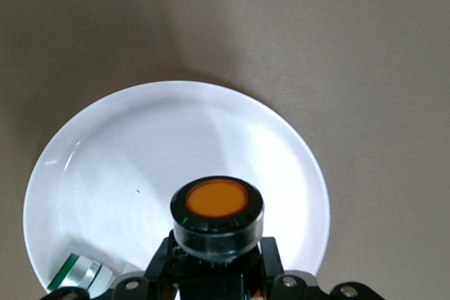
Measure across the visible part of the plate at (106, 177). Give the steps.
Physical span ≈ 17.1 cm
Edge pixels: (27, 189), (320, 173)
Span in the image = sqrt((320 - 27)^2 + (189 - 173)^2) = 293 px
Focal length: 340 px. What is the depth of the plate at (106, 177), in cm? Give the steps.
Depth = focal length * physical span / span in the image = 340 * 17.1 / 293 = 19.8 cm
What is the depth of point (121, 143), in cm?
20.4
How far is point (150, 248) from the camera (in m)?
0.223
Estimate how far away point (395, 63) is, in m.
0.210
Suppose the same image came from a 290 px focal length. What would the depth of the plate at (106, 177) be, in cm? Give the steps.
Depth = focal length * physical span / span in the image = 290 * 17.1 / 293 = 16.9 cm
